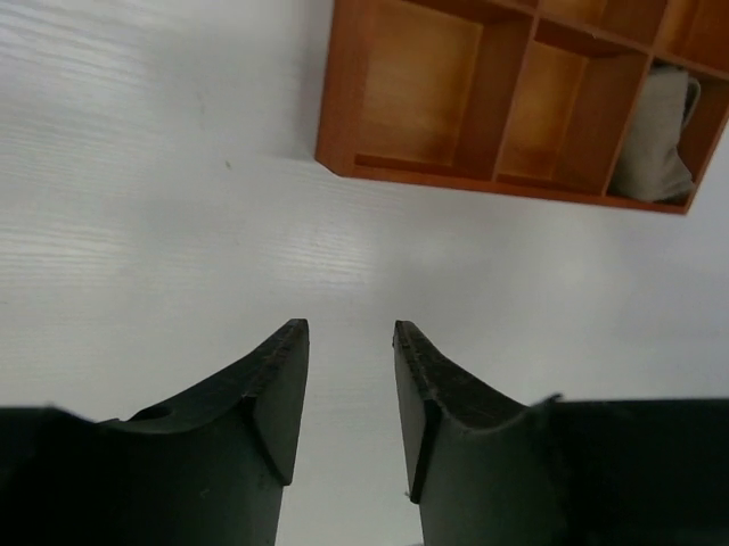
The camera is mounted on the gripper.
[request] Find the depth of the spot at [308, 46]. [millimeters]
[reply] 227
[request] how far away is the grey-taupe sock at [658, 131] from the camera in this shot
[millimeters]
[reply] 270
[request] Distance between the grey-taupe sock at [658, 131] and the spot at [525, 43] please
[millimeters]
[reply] 113
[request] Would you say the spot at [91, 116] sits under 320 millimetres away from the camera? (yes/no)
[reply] Yes.
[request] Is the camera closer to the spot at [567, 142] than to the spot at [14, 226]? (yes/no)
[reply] No.
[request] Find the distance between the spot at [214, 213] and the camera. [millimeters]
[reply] 241
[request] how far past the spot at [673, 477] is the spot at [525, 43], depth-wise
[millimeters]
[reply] 193
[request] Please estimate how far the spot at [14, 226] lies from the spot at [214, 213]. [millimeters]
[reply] 92
